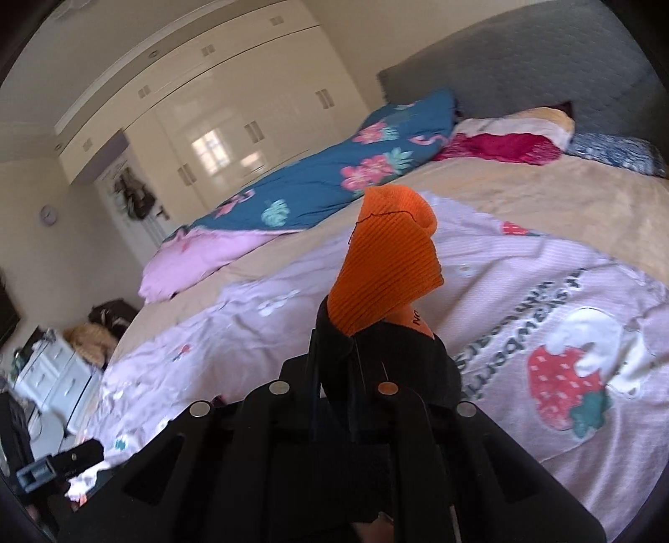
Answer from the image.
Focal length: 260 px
<question>Please give distance of the orange cuff at (389, 259) from the bed at (544, 196).</question>
<answer>roughly 548 millimeters</answer>
<question>The orange cuff at (389, 259) — depth?</question>
<answer>roughly 93 millimeters</answer>
<question>Tell me the distance from the viewpoint to the bed at (544, 196).</question>
<answer>roughly 390 millimeters</answer>
